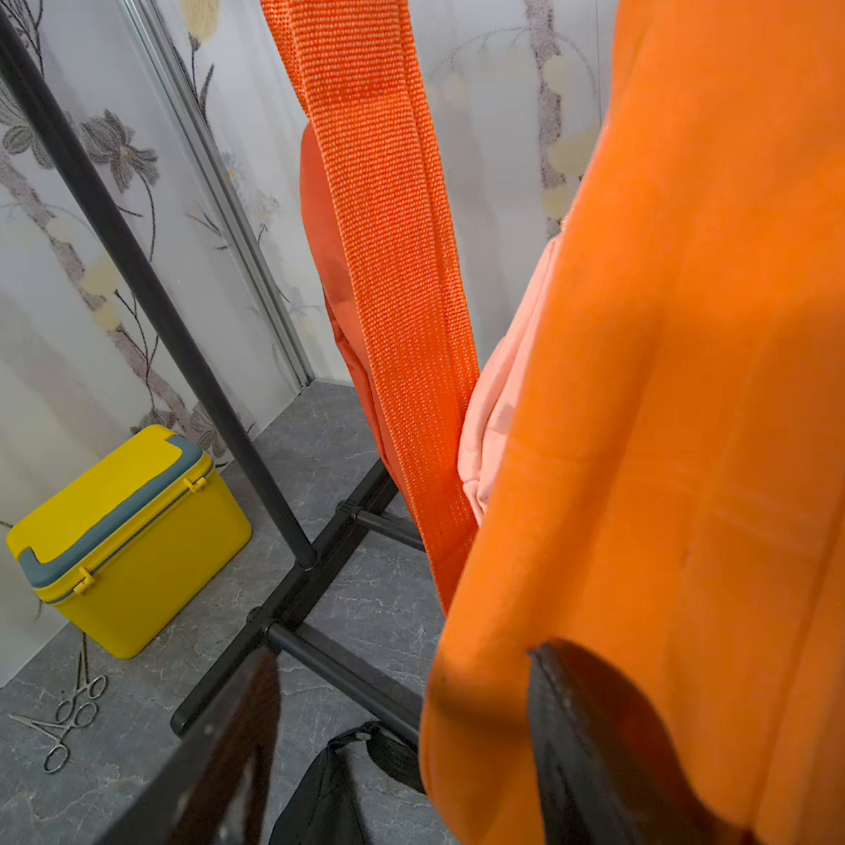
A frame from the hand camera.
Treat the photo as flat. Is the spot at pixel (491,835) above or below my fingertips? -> Below.
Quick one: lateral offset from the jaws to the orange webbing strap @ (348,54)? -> Left: 1.4 centimetres.
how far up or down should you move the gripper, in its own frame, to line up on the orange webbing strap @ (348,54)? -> Up: 11.1 centimetres.
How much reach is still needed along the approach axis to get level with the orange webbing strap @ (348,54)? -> ~9.4 centimetres.
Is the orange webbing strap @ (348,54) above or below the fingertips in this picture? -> Above.
